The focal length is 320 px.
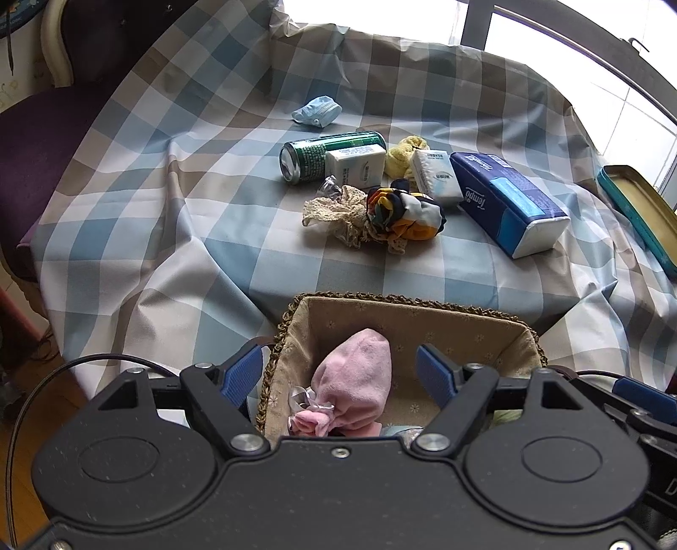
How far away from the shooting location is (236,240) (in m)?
0.32

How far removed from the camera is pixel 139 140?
0.45m

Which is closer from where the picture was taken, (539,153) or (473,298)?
(473,298)

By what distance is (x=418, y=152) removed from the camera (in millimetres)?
379

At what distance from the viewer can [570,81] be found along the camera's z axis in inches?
26.20

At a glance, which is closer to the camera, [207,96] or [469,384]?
[469,384]

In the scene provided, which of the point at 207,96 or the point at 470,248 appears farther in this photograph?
the point at 207,96

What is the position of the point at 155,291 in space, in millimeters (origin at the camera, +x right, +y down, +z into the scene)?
(-155, 13, 231)

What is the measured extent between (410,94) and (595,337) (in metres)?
0.58

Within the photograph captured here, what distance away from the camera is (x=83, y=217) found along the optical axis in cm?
32.1

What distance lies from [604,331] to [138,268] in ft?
1.69

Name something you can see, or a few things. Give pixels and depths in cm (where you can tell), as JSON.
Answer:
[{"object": "green can", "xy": [322, 155], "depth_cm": 37.7}, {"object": "blue face mask", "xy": [317, 112], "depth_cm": 52.6}, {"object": "teal tin lid", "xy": [635, 212]}, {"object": "tissue packet", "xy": [438, 180], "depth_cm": 37.3}, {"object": "large blue tissue pack", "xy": [508, 203], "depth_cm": 32.5}, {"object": "small white box", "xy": [356, 163], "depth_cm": 36.9}]

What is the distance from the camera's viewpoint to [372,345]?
256 millimetres

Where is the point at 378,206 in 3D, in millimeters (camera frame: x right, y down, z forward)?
(34, -66, 293)

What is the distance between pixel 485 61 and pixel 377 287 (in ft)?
2.05

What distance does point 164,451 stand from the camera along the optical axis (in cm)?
5.1

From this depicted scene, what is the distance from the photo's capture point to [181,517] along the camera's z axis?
0.04 meters

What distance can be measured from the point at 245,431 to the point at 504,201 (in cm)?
36.2
